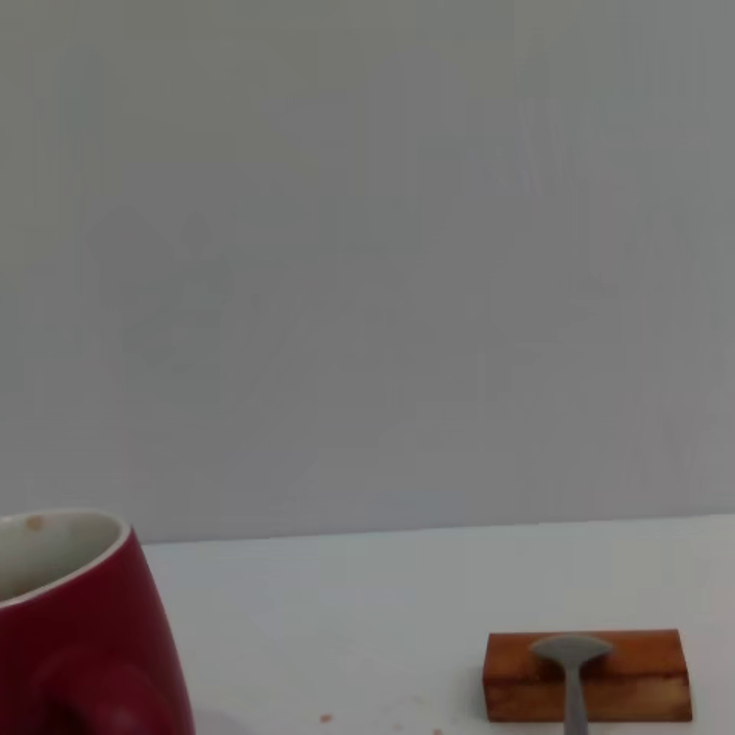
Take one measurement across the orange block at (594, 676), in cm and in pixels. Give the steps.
Real size ≈ 6.0 cm
Edge pixels: (483, 676), (688, 676)
Size in pixels = 688 - 483 = 205 px
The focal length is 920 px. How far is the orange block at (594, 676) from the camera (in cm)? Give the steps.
Depth = focal length × real size / size in pixels = 920 × 6.0 / 205 = 26.9 cm
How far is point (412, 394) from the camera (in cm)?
44.9
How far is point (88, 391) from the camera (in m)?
0.489
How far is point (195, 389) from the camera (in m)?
0.474
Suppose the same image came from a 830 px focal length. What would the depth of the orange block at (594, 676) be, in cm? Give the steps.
Depth = focal length × real size / size in pixels = 830 × 6.0 / 205 = 24.3 cm
